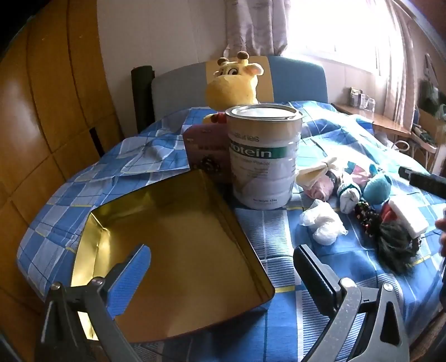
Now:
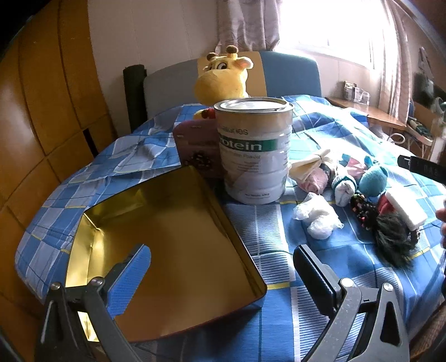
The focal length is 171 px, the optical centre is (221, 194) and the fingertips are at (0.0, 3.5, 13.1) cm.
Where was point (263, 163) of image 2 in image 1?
[272, 169]
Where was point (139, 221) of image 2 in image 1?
[146, 223]
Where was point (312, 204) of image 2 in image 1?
[318, 211]
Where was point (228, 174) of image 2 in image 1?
[237, 179]
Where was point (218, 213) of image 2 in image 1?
[227, 217]
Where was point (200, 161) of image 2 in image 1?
[209, 166]
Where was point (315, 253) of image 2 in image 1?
[318, 256]
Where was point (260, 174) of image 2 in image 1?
[268, 180]
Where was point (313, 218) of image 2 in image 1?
[319, 224]
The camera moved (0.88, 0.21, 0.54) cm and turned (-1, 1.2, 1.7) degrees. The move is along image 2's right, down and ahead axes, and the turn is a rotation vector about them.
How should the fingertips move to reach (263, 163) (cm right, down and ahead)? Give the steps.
Same point in image 1: (272, 169)
Lens distortion: small
With the camera's turn undone = (272, 169) rotated by (1, -1.2, -1.7) degrees = (267, 165)
Shift in x = 267 - 263 = 4 px, too small to triangulate
Depth by eye ≈ 24.4 cm
Right of the camera ≈ 6.3 cm
Down from the camera ≈ -4.5 cm
Offset = (right, down, depth) - fingertips = (6.3, -4.5, 24.4) - (0.0, 3.5, 13.1) = (6.3, -8.0, 11.3) cm
Would closing now pinch that exact spot? no
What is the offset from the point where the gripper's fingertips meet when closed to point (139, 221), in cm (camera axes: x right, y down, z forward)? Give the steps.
Same point in image 1: (146, 223)
Lens distortion: small
With the camera's turn undone = (146, 223) rotated by (1, -1.2, -1.7) degrees = (143, 222)
Shift in x = 143 - 139 = 4 px, too small to triangulate
Depth by eye ≈ 30.3 cm
Right of the camera ≈ -15.9 cm
Down from the camera ≈ 5.4 cm
Offset = (right, down, depth) - fingertips = (-15.9, 5.4, 30.3) - (0.0, 3.5, 13.1) = (-15.9, 1.9, 17.2) cm
Would closing now pinch that exact spot? no
